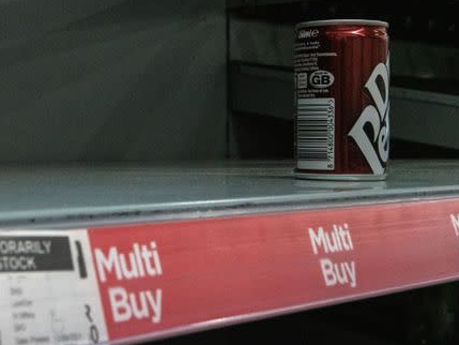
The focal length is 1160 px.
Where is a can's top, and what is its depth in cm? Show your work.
Pixel: (342, 23)
Endpoints: (296, 25), (386, 23)
Apparent span = √((386 - 296)² + (25 - 23)²) = 90 px
True span ≈ 5.1 cm
Depth = focal length · true span / apparent span = 1160 · 5.1 / 90 = 65.7 cm
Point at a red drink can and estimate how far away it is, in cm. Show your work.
Pixel: (341, 99)
Endpoints: (341, 19), (341, 178)
Apparent span = 178 - 19 = 159 px
True span ≈ 8.9 cm
Depth = focal length · true span / apparent span = 1160 · 8.9 / 159 = 64.9 cm
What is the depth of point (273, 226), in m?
0.529
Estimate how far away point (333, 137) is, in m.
0.652
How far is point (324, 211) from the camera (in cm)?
55.2
